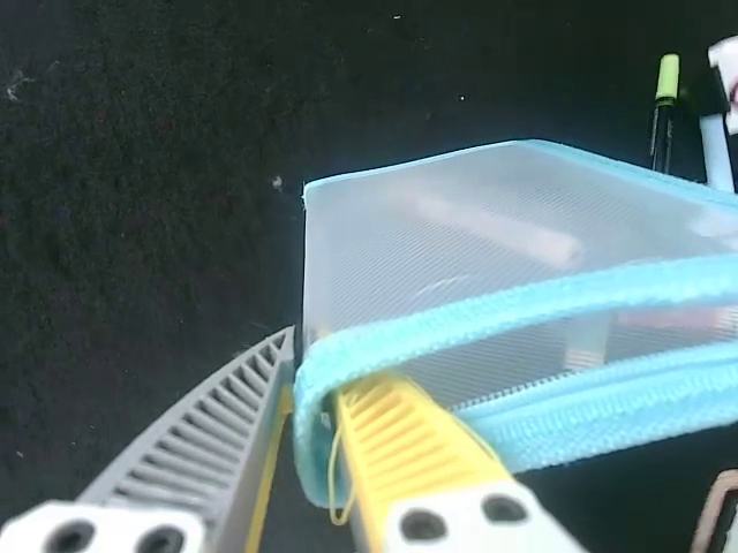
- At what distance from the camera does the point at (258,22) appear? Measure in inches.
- 8 in
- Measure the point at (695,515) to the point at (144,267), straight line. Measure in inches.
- 12 in
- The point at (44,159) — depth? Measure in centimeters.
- 22 cm
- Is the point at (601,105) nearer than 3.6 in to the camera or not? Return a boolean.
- false
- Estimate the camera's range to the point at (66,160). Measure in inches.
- 9 in
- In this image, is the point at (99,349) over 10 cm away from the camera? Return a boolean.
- true
